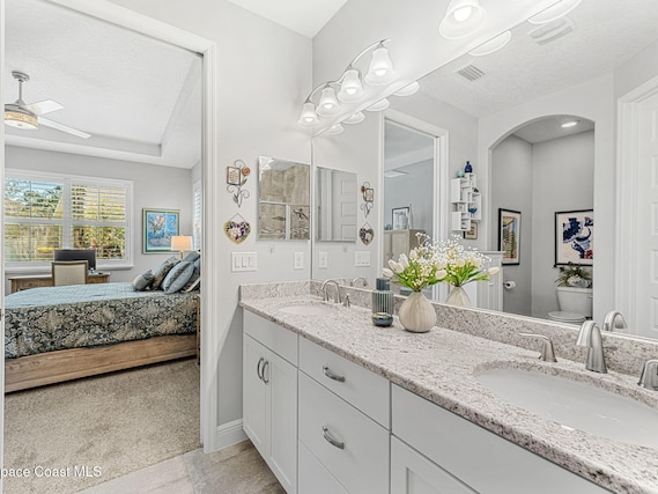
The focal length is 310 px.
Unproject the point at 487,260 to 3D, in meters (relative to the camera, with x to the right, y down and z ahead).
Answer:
(0.63, 0.05, 1.28)

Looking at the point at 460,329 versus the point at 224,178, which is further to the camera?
the point at 224,178

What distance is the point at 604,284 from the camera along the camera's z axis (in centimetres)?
98

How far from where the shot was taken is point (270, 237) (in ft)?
6.76

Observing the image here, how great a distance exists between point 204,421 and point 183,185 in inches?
197

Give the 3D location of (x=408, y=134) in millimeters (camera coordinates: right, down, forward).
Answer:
(410, -584, 1639)

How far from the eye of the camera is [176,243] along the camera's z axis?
5.03m

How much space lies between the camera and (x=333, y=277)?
213 centimetres

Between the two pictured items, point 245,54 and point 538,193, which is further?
point 245,54

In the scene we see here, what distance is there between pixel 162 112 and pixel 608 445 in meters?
4.57

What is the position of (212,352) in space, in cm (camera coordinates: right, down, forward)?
(-71, 63, 184)

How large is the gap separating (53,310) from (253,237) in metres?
2.05

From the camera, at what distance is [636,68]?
0.90 metres

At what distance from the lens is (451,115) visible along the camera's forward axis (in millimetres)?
1418

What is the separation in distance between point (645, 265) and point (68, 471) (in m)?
2.62

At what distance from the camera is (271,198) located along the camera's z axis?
206 cm

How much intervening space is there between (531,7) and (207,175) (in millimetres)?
1633

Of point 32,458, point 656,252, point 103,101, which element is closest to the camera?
point 656,252

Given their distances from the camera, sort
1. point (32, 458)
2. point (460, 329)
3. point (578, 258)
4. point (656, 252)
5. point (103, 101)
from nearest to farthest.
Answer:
point (656, 252)
point (578, 258)
point (460, 329)
point (32, 458)
point (103, 101)

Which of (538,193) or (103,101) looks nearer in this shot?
(538,193)

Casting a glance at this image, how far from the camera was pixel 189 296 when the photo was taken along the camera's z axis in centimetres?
324

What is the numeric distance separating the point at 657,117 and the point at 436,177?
0.70 metres

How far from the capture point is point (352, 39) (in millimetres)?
1925
